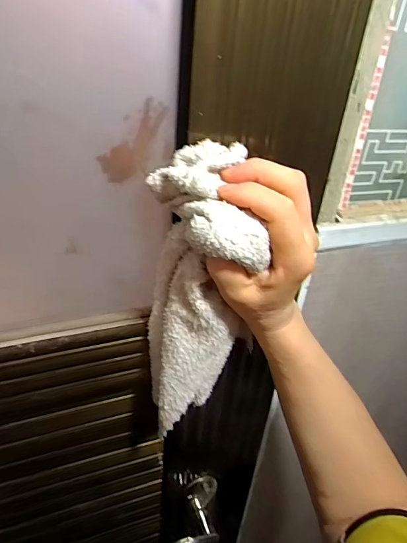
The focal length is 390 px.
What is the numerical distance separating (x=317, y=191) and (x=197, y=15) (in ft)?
0.58

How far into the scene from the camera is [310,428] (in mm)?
354

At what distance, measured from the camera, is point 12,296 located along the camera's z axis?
31.4cm

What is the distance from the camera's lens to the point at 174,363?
33.4 centimetres

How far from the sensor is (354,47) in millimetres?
292

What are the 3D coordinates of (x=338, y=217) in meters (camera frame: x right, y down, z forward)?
(0.138, -0.056, 0.402)

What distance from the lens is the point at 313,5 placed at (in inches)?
10.22

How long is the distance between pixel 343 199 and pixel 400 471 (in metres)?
0.27

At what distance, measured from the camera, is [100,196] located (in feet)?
0.96

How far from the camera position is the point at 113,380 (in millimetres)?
382

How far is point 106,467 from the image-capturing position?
1.546ft

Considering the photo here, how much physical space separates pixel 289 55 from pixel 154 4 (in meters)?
0.10

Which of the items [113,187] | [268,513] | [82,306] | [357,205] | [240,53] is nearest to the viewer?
[240,53]

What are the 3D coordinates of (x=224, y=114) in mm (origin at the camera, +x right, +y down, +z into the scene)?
(15, -111, 278)

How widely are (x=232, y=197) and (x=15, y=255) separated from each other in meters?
0.17

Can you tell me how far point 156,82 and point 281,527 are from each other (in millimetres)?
730

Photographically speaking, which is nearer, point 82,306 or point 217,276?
point 217,276

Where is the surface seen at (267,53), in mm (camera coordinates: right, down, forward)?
(43, -147, 265)

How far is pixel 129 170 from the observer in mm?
286

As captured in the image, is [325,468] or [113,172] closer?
[113,172]

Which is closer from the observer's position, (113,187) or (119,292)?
(113,187)

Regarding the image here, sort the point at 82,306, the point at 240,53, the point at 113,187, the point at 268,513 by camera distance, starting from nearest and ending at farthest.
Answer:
the point at 240,53 → the point at 113,187 → the point at 82,306 → the point at 268,513

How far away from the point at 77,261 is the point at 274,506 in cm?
60.5
